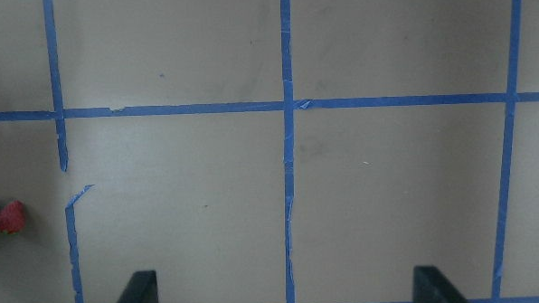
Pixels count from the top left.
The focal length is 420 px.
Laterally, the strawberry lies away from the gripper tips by 0.269 m to the left.
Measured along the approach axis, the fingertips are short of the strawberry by 0.271 m.
